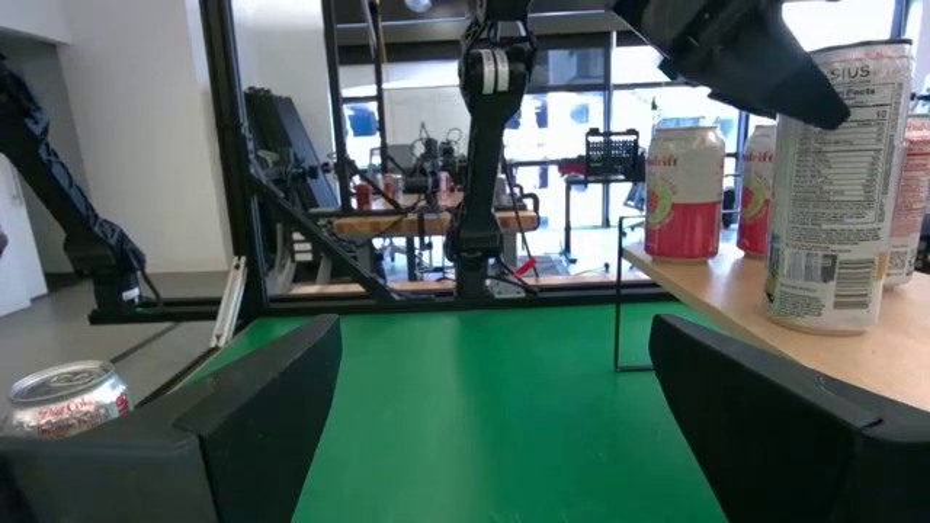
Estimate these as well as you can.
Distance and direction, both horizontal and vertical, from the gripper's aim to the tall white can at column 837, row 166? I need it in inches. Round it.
right by 7, up by 1
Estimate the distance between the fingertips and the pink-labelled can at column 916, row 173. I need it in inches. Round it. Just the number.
14
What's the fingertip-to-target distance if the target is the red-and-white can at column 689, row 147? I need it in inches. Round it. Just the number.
15
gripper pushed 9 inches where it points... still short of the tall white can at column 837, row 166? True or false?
false
